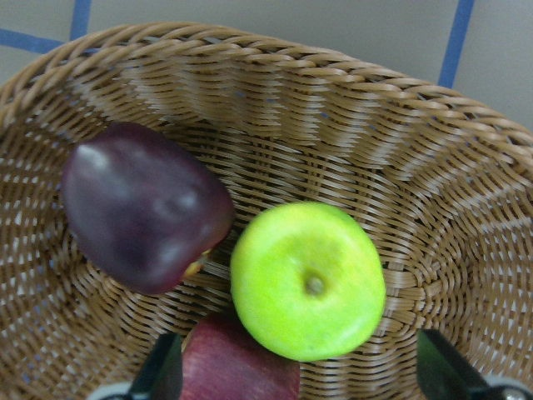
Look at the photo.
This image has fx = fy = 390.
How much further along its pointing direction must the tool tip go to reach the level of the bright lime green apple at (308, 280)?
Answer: ~3.4 centimeters
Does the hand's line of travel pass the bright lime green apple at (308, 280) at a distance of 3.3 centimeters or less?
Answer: Yes
